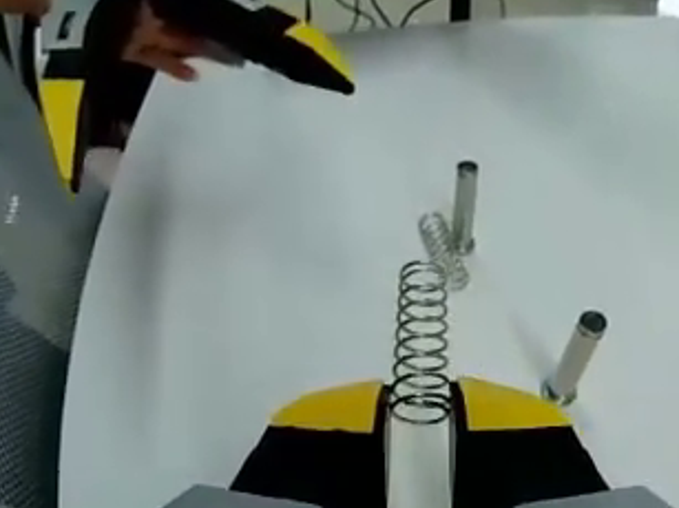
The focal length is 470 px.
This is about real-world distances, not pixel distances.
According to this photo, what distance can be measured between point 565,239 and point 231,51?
0.755 feet

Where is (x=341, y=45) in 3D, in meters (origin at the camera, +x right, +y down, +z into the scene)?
(-0.002, -0.263, 0.554)

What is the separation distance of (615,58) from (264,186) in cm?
47.3

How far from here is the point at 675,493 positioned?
0.147 m

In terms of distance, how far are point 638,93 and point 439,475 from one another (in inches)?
17.60

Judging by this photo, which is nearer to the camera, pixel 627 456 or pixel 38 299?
pixel 627 456

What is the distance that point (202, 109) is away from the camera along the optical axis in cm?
44.6

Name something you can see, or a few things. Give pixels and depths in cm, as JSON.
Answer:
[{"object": "pin", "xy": [573, 356], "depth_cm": 17.1}]

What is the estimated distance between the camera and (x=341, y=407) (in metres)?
0.098

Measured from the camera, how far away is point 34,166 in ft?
0.931

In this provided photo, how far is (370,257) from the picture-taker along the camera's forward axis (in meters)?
0.278

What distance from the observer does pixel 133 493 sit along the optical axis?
180mm

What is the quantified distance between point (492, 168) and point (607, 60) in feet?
1.032

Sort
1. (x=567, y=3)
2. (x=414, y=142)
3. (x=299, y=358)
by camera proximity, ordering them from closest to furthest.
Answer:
(x=299, y=358) < (x=414, y=142) < (x=567, y=3)

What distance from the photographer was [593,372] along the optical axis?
0.661 feet

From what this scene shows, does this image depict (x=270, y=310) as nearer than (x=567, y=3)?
Yes

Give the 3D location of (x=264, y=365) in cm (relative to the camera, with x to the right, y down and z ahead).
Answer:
(-3.8, 5.6, 22.9)

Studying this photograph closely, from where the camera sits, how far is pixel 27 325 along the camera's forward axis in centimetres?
23.5
